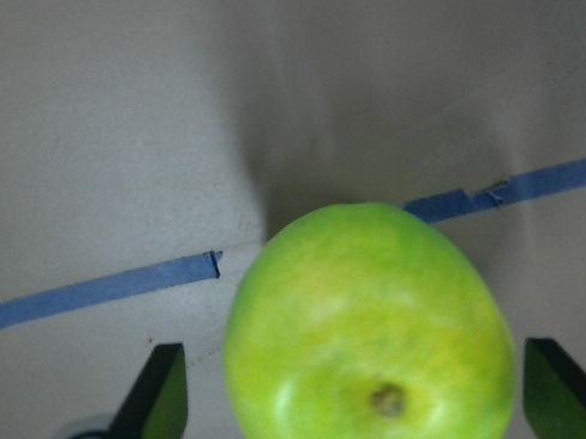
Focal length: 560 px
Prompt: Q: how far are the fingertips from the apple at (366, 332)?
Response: 3.0 centimetres

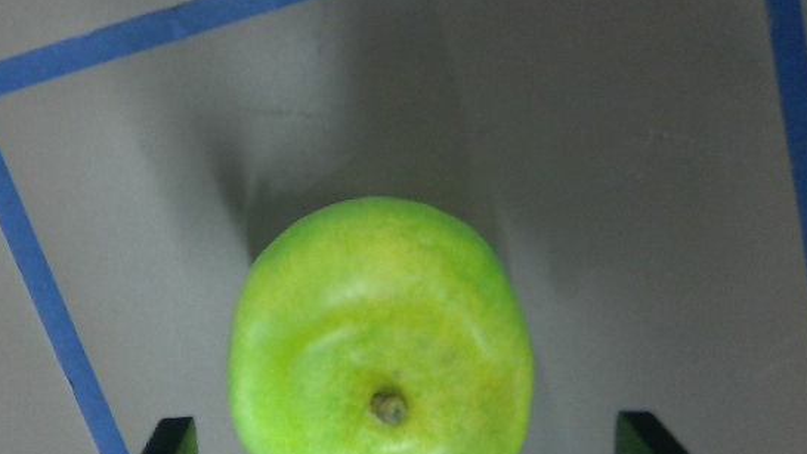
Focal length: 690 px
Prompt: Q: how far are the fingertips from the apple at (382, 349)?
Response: 2.2 centimetres

